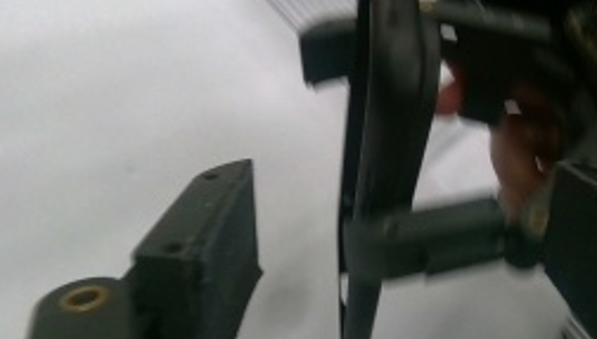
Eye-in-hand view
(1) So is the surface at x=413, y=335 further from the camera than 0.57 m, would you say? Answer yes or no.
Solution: No.
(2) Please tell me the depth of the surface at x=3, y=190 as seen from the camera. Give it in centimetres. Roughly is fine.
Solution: 24 cm.
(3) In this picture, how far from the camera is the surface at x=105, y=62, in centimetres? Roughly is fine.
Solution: 30 cm.
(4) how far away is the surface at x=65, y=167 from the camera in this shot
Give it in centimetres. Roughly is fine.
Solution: 26 cm.
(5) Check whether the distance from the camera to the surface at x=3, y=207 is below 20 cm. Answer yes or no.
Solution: No.
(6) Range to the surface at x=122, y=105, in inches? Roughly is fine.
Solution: 11 in.
